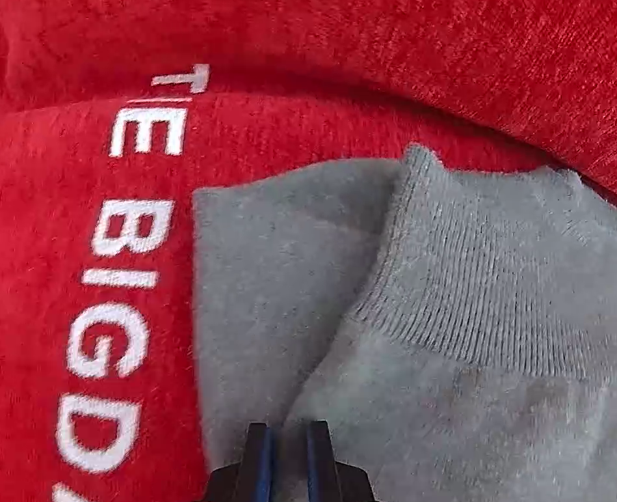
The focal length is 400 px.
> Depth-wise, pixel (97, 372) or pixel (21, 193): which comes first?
Pixel (97, 372).
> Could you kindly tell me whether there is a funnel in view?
No, there isn't.
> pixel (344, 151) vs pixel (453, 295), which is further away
Pixel (344, 151).
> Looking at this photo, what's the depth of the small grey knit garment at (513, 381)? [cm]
Around 12.7 centimetres.
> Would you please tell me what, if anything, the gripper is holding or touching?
The gripper does not appear to be holding anything, though its tips are over the grey knit fabric.
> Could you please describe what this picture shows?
A grey knit item with a ribbed band lies on plush red fabric with white lettering, with the dark tips of a gripper at the bottom edge.
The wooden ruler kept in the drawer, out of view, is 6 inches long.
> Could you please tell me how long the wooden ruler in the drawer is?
The wooden ruler is 6 inches long.
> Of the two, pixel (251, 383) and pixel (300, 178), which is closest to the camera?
Pixel (251, 383).
